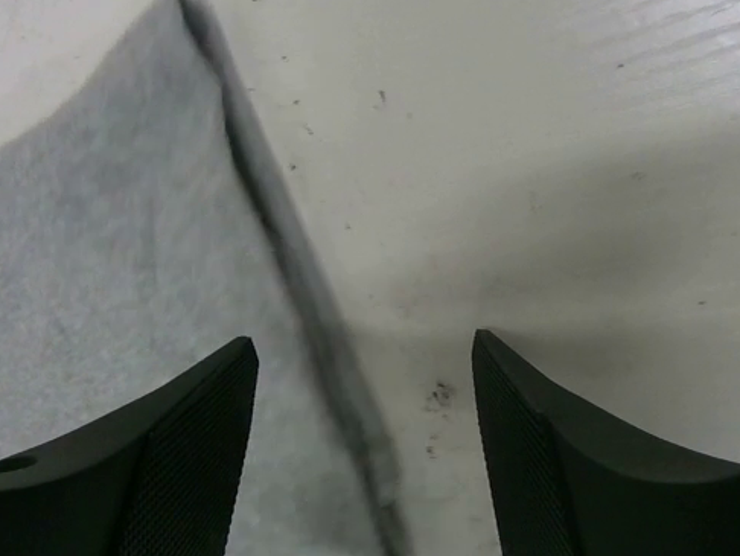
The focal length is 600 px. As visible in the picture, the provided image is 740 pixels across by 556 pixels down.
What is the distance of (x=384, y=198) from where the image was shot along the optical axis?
6.14 inches

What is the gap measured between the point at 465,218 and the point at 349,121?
0.133ft

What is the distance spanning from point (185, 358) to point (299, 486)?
0.062m

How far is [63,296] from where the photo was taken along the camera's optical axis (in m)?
0.253

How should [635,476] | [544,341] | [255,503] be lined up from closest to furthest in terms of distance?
[635,476] → [544,341] → [255,503]

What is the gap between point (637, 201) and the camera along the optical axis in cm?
12.3

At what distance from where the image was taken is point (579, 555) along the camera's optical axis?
7.0 cm

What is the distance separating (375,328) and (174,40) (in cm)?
10.7

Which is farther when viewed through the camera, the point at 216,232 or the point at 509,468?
the point at 216,232

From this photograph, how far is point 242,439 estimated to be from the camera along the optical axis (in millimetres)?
136

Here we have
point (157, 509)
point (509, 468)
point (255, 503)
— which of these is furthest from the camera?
point (255, 503)

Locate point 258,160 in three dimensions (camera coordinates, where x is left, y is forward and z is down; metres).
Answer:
(0.033, 0.176, -0.034)

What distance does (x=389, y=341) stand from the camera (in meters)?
0.167

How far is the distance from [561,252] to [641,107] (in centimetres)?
3.5

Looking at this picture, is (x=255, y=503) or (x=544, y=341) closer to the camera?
(x=544, y=341)

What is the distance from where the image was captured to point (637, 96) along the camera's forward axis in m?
0.118

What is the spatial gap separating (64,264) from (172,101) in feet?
0.323

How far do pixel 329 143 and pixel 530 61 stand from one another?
0.189 ft

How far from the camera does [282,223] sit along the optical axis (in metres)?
0.177

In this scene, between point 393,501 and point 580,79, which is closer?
point 580,79

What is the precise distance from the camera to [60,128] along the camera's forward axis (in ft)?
0.741

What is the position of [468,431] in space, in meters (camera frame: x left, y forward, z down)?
(-0.026, 0.160, 0.041)

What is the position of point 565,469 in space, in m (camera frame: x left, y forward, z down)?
(-0.025, 0.075, 0.024)
